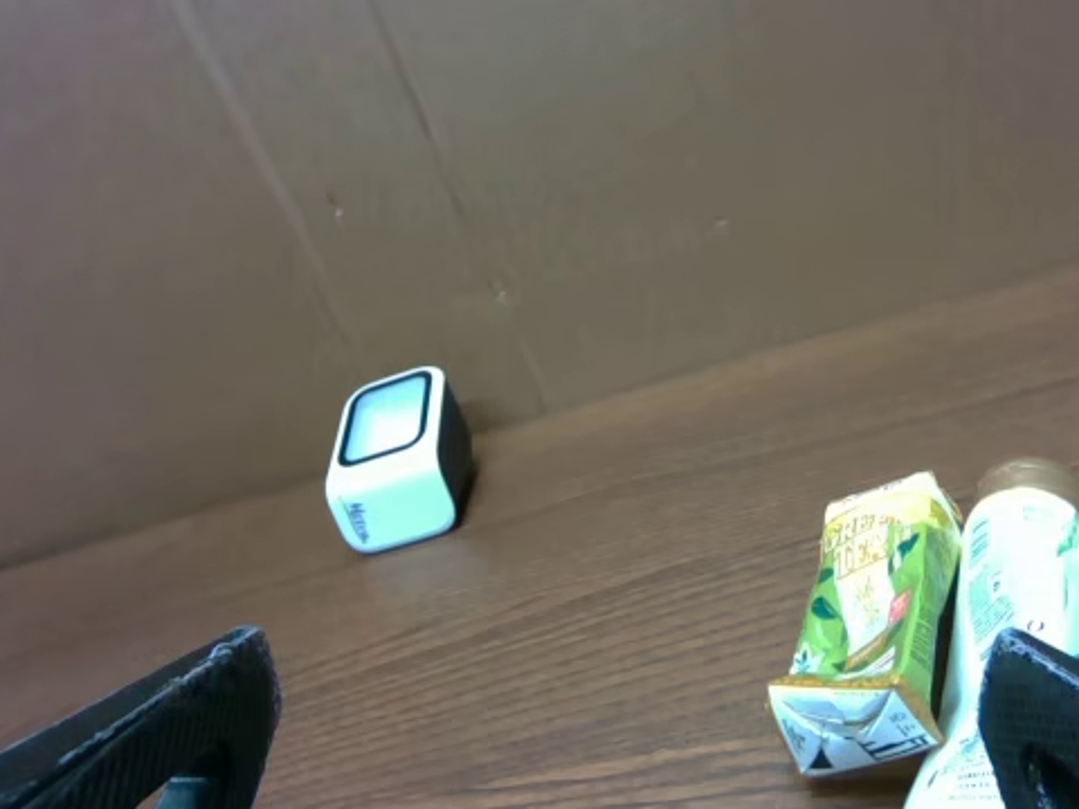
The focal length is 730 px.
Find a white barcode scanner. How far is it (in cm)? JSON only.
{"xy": [399, 470], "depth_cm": 51.0}
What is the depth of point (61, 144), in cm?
59.6
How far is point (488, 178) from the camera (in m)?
0.58
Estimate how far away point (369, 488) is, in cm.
51.2
